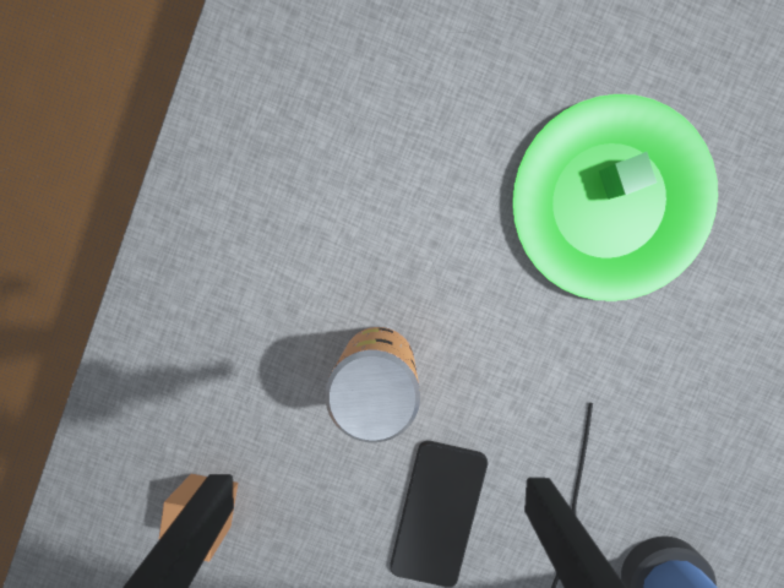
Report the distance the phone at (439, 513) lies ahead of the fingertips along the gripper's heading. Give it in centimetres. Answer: 24.9 cm.
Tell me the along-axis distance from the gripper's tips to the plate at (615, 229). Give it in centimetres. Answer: 26.0 cm.
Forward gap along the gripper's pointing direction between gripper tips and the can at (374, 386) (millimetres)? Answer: 156 mm.
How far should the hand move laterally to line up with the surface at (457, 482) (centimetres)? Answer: 7.7 cm to the right.
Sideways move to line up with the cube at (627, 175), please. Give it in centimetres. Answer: 22.3 cm to the right.
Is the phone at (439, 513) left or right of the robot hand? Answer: Right.
